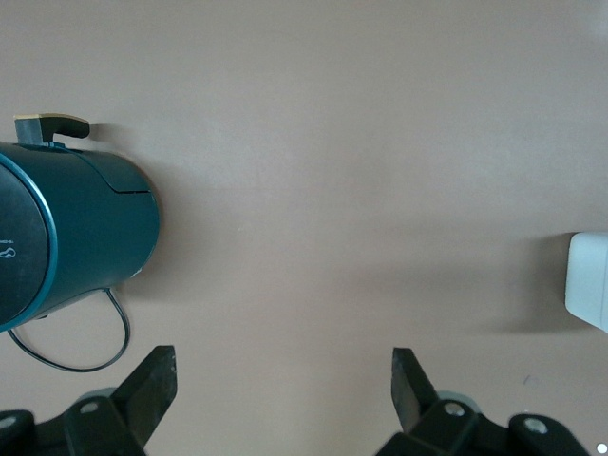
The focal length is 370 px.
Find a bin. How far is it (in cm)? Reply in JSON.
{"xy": [589, 289], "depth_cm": 56.2}
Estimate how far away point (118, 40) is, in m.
0.60
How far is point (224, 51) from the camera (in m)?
0.60
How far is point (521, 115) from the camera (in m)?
0.60
